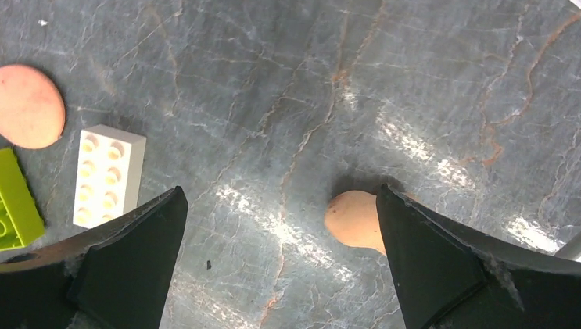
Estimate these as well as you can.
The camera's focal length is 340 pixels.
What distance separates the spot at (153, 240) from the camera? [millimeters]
Looks like 112 millimetres.
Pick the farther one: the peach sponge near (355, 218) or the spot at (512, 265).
The peach sponge near (355, 218) is the farther one.
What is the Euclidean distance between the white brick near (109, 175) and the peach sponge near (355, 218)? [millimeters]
Just about 145 millimetres.
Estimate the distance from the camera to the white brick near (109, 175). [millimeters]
Close to 197 millimetres.
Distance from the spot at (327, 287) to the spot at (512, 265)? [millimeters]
I get 180 millimetres.
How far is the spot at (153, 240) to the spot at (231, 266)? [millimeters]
Straight line: 131 millimetres.
